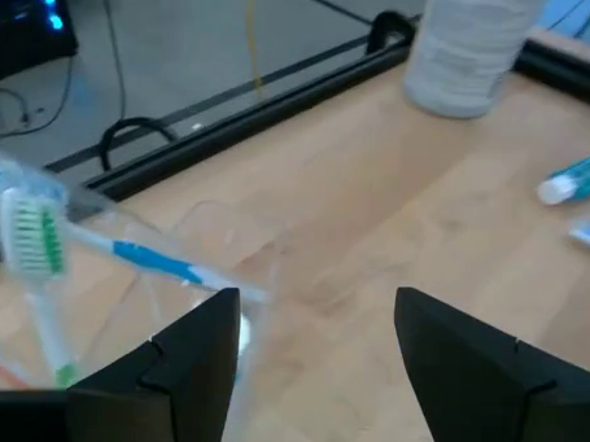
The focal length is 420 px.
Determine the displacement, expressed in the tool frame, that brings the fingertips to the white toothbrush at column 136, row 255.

Left by 0.079m, down by 0.028m and forward by 0.092m

